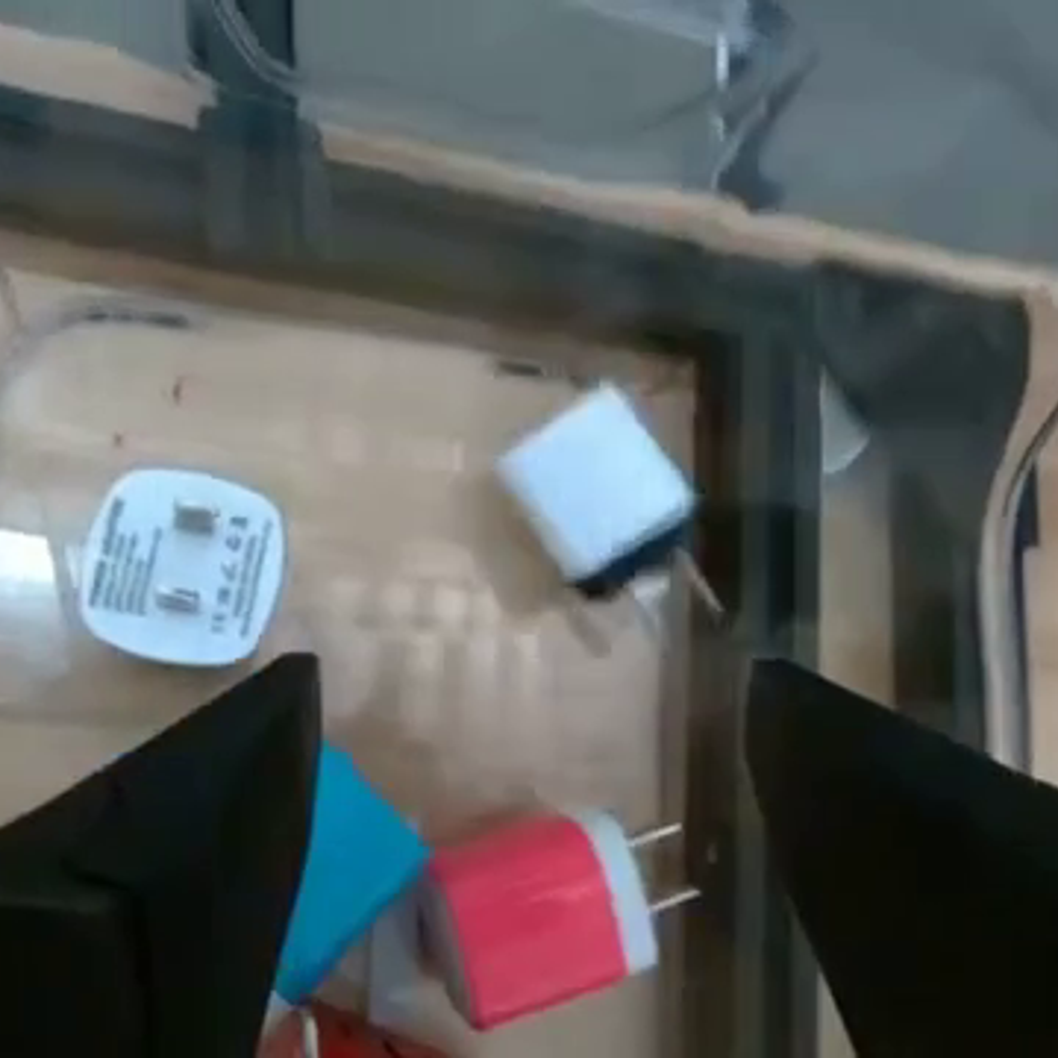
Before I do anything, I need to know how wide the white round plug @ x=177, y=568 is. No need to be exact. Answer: I'd put it at 3 cm.
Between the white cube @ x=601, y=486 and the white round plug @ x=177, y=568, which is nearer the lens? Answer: The white round plug is nearer the lens.
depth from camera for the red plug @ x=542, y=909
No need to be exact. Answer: Its depth is about 16 cm.
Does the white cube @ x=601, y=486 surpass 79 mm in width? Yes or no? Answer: No
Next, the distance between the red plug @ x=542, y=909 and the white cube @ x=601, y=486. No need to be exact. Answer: 9 cm or so.
